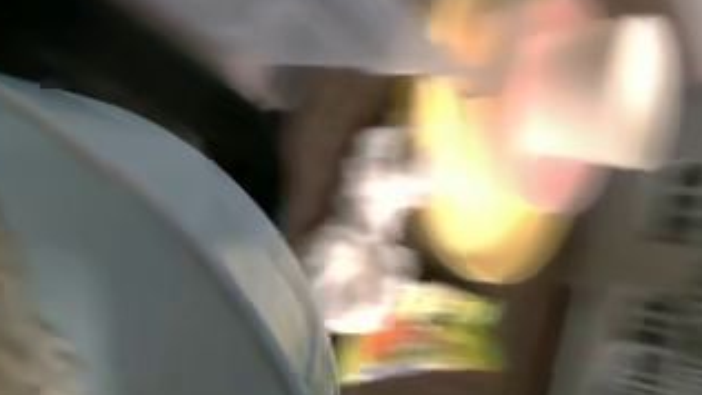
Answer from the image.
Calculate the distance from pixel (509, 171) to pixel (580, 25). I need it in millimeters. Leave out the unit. 85
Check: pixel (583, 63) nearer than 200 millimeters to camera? No
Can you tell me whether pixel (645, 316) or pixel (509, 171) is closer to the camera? pixel (509, 171)
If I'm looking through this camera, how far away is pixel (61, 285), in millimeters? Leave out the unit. 136
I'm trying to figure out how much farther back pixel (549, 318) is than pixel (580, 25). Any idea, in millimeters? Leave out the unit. 134
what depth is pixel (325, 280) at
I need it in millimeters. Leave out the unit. 299
